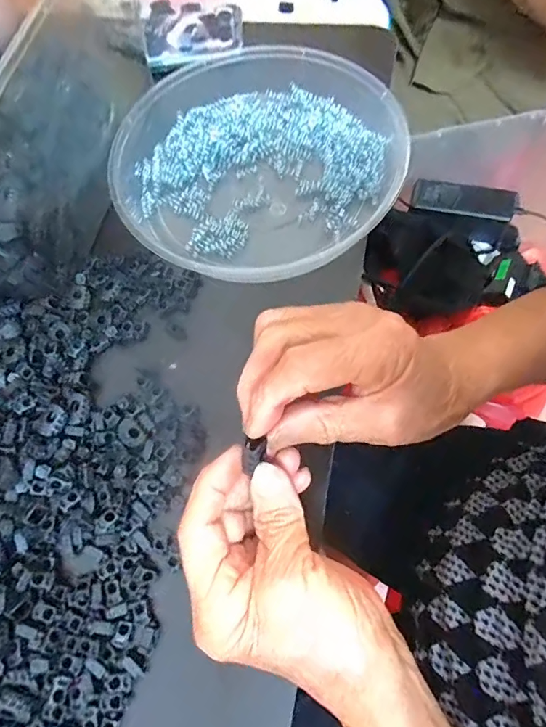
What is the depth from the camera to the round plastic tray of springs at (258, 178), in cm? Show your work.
Edges: (108, 162), (410, 162)
Actual size across the line of sight: about 25.5 cm
Apparent size = 410 - 108 = 302 px
Focal length: about 430 px
Depth = focal length * actual size / apparent size = 430 * 25.5 / 302 = 36.3 cm
